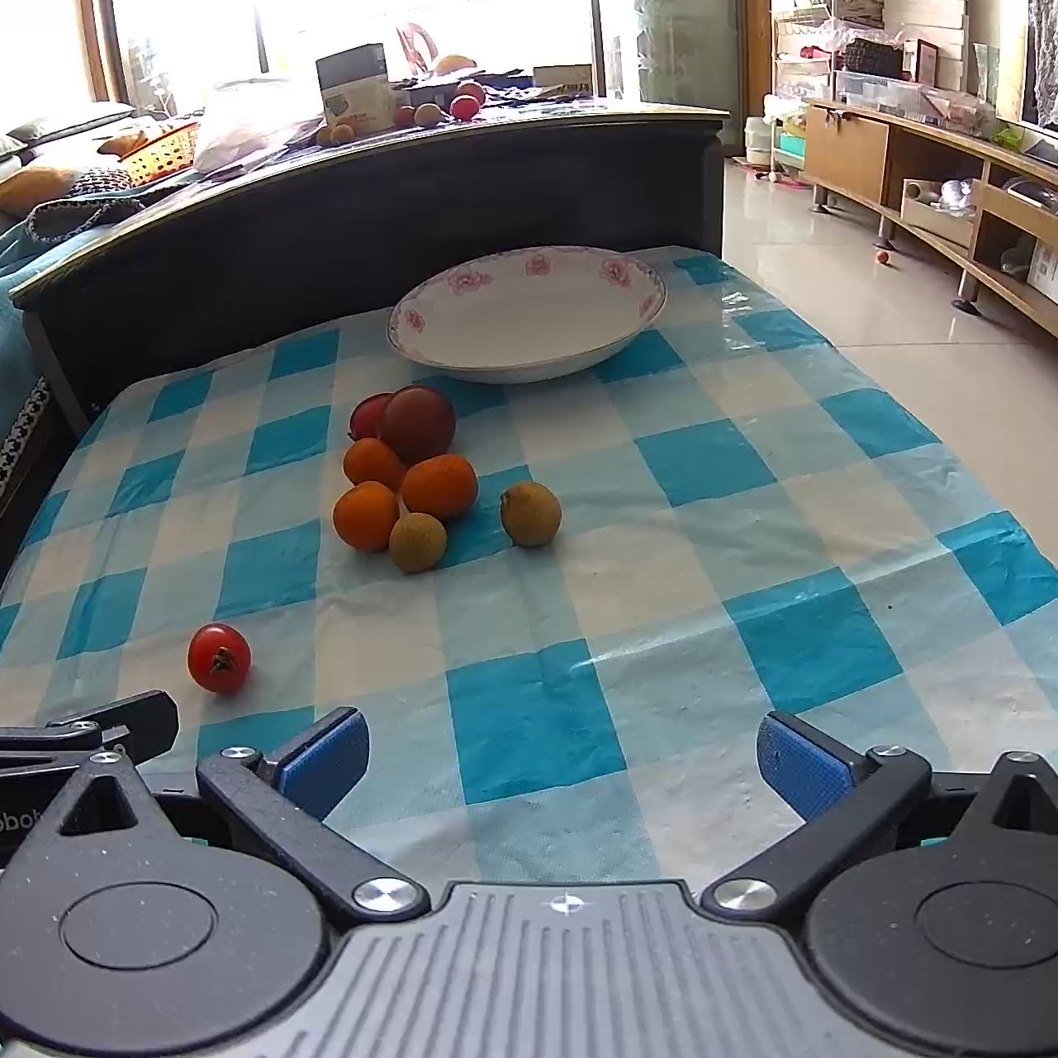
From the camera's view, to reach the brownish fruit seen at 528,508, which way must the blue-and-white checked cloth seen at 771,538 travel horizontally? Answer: left
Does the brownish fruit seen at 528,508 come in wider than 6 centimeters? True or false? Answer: false
